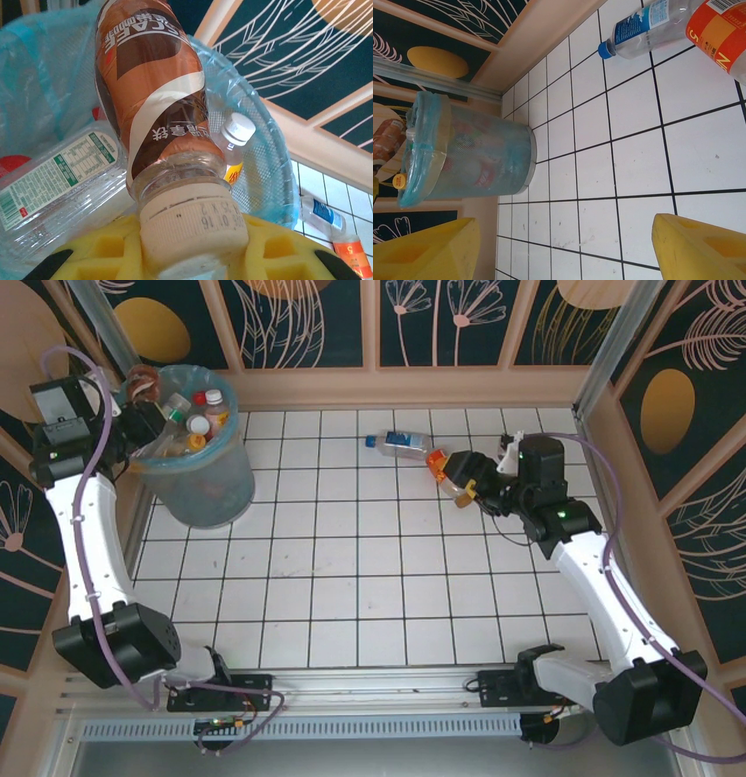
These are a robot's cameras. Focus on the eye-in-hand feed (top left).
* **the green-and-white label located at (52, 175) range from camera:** 14.9 cm
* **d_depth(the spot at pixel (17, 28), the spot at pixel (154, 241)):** 8.9 cm
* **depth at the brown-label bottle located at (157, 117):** 8.9 cm
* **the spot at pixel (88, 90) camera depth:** 24.6 cm
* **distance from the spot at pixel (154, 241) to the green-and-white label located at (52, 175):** 11.1 cm
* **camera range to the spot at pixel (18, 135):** 19.9 cm
